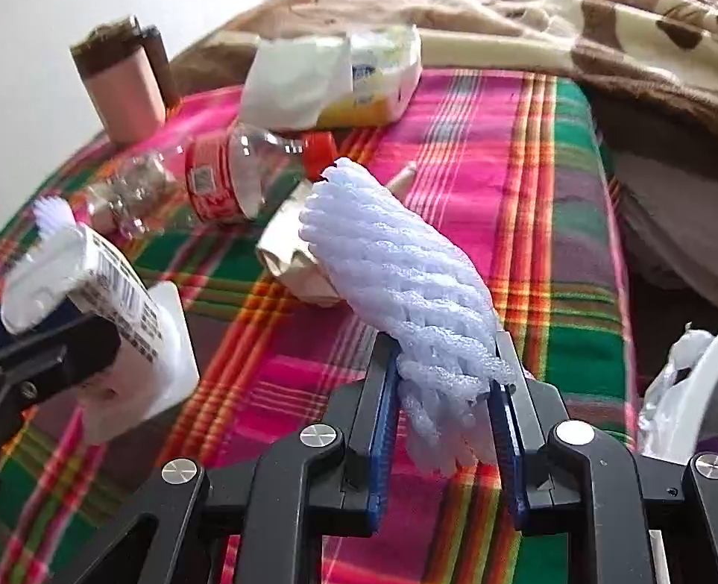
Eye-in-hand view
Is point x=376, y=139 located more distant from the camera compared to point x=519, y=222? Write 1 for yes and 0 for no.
1

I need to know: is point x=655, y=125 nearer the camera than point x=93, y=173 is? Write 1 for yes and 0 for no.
1

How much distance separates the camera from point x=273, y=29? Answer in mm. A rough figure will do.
approximately 696 millimetres

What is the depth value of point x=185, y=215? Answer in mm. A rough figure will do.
approximately 324 millimetres

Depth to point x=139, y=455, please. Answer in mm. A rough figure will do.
approximately 196 millimetres

